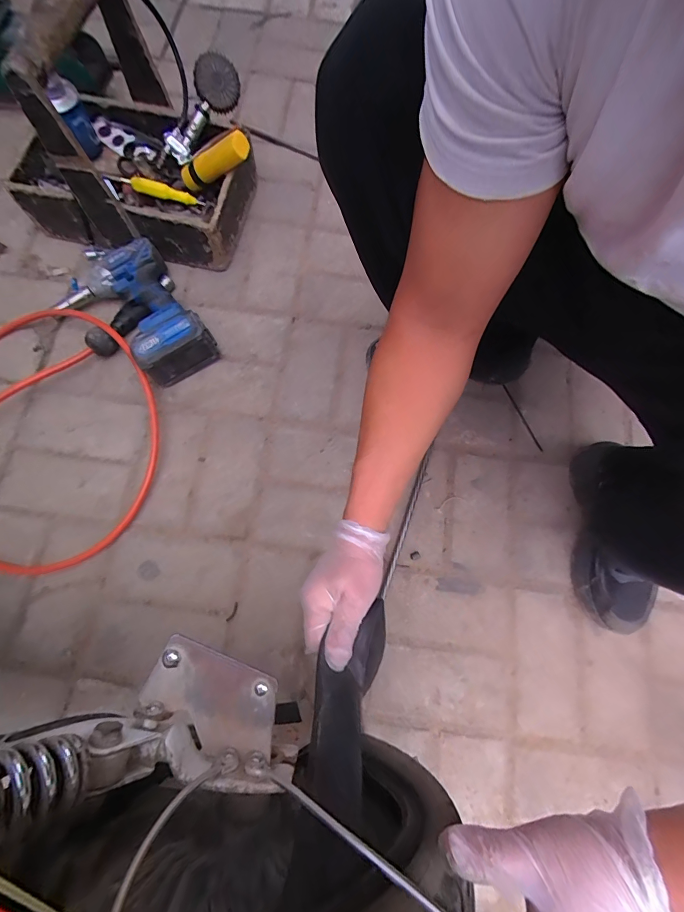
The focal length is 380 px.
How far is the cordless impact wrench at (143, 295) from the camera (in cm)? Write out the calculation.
Edge pixels: (90, 251), (174, 385)
Actual size across the line of sight ≈ 25.5 cm
Size in the image = sqrt((174 - 90)^2 + (385 - 251)^2) = 158 px
Distance = focal length * actual size / size in the image = 380 * 25.5 / 158 = 61.3 cm
